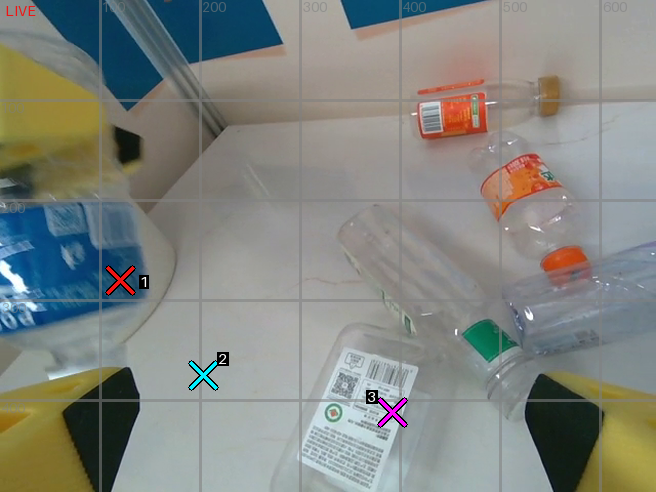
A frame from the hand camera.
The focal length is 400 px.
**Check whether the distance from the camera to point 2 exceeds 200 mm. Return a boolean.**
True

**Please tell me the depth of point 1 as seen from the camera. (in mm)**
Roughly 170 mm

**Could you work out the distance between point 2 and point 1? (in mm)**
Roughly 277 mm

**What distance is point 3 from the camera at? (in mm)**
Roughly 261 mm

